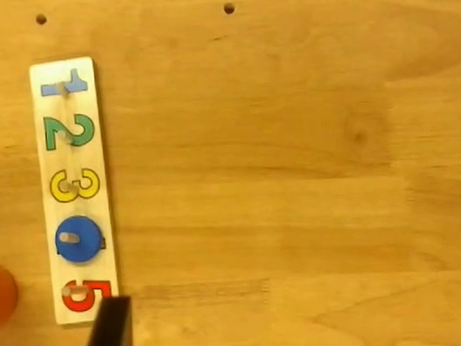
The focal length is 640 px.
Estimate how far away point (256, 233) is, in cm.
51.7
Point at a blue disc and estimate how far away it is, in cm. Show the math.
Pixel: (81, 243)
Edge pixels: (61, 222), (94, 256)
Apparent span = √((94 − 61)² + (256 − 222)²) = 47 px
Real span ≈ 4.0 cm
Distance from the camera = focal length × real span ÷ apparent span = 640 × 4.0 ÷ 47 = 54.5 cm
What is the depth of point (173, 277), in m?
0.524
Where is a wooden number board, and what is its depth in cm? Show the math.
Pixel: (62, 79)
Edge pixels: (62, 61), (88, 320)
Apparent span = √((88 − 62)² + (320 − 61)²) = 260 px
Real span ≈ 21.9 cm
Distance from the camera = focal length × real span ÷ apparent span = 640 × 21.9 ÷ 260 = 53.9 cm
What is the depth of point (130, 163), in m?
0.532
